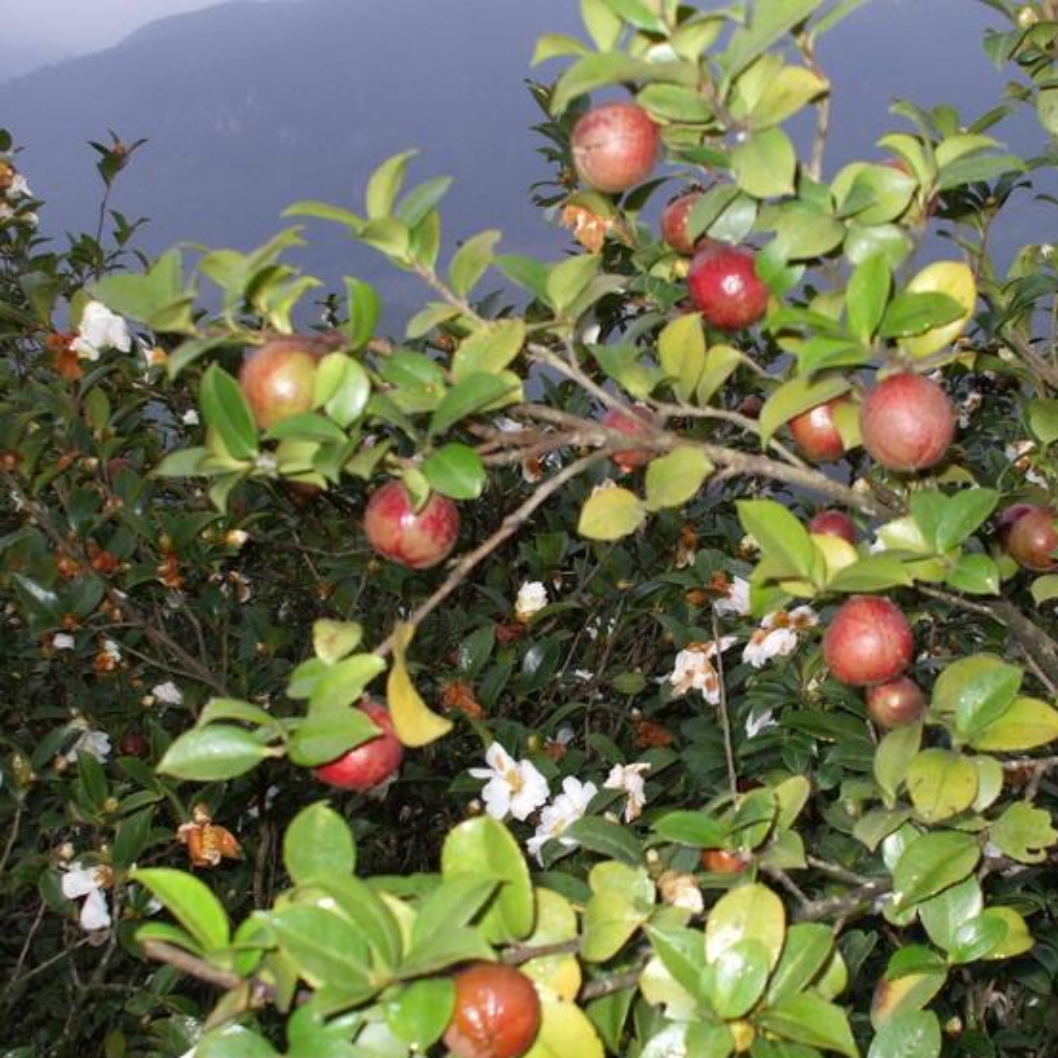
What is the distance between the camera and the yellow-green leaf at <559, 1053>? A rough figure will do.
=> Approximately 21 in
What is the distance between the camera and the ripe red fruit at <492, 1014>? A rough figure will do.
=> Approximately 20 in
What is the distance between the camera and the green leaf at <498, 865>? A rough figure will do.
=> Approximately 21 in
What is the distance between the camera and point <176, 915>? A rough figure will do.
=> Approximately 20 in
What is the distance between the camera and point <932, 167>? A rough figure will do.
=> Approximately 25 in
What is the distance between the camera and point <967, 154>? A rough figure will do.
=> Approximately 26 in
